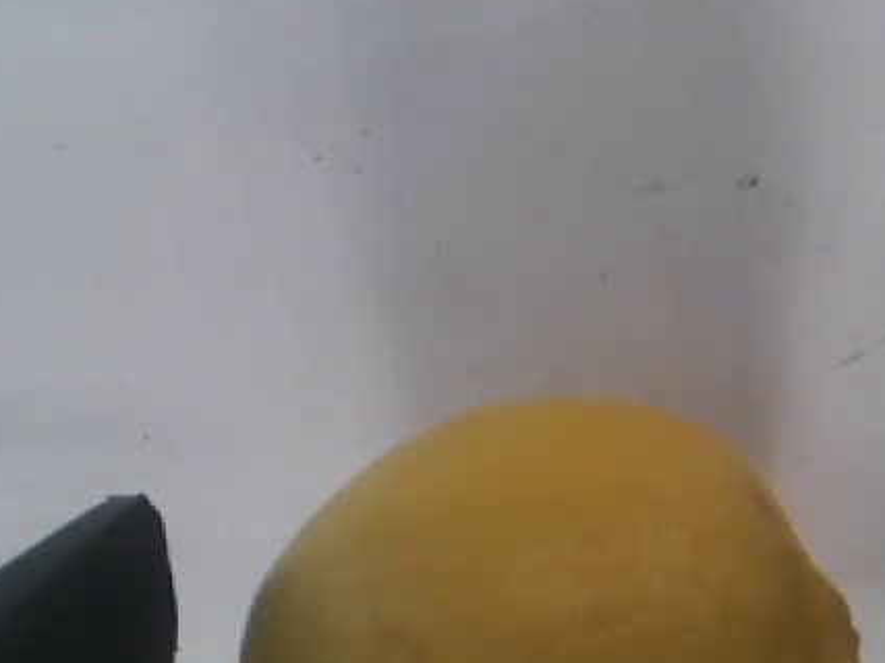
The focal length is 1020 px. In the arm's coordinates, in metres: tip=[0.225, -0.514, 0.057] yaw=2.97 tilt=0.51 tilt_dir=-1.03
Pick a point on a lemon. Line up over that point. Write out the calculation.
Lemon: pixel (550, 630)
Spot straight below the gripper: (560, 566)
Gap right in the picture ≈ 0.009 m
Gap up in the picture ≈ 0.002 m
Picture right, in the arm's axes = (cos(yaw), sin(yaw)) = (cos(2.97), sin(2.97)) = (-0.985, 0.171)
Picture up, in the arm's axes = (-sin(yaw), cos(yaw)) = (-0.171, -0.985)
Move = gap right × picture right + gap up × picture up = 0.009 × (-0.985, 0.171) + 0.002 × (-0.171, -0.985) = (-0.009, 0.000) m
Target = tip + move = (0.225, -0.514) + (-0.009, 0.000) = (0.216, -0.514) m
Distance to move = √((-0.009)² + 0.000²) = 0.009 m
Lined up already (within 0.02 m)? 0.009 < 0.02, so yes
